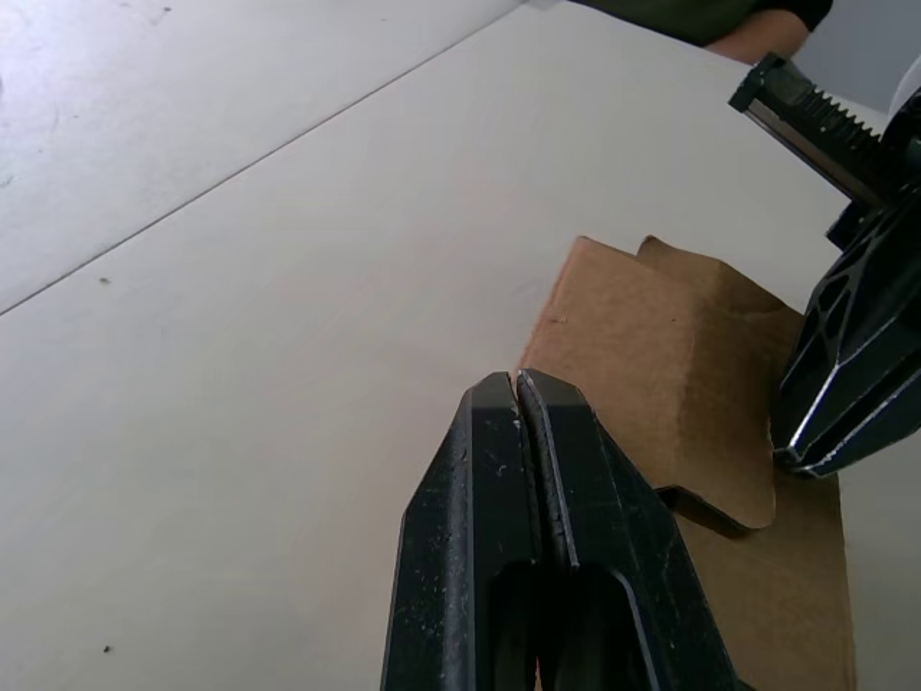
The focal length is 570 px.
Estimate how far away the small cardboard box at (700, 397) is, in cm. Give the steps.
True size ≈ 8.9 cm
Endpoints: (589, 239), (848, 607)
Apparent size = √((848 - 589)² + (607 - 239)²) = 450 px
Distance from the camera = focal length · true size / apparent size = 570 · 8.9 / 450 = 11.3 cm
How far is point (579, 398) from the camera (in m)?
0.082
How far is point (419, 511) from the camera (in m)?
0.065
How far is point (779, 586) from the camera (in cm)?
9.3
